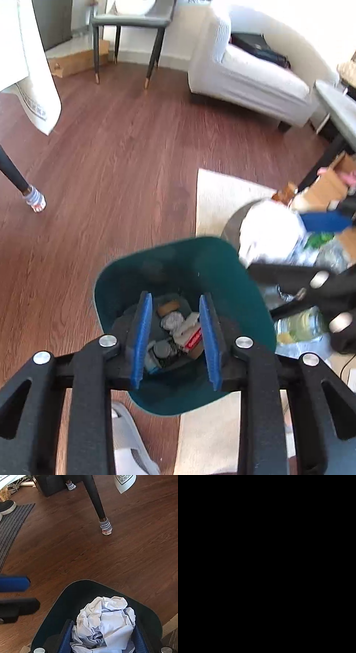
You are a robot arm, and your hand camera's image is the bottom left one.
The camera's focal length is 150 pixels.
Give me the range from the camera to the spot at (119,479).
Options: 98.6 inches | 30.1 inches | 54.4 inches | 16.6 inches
16.6 inches
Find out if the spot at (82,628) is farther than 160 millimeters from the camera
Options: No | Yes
No
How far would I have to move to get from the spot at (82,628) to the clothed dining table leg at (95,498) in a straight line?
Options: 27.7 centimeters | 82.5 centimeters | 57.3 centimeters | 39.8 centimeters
57.3 centimeters
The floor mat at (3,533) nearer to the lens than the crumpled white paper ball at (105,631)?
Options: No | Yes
No
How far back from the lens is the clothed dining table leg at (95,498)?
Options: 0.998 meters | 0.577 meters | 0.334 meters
0.577 meters
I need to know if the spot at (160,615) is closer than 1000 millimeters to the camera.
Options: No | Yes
Yes
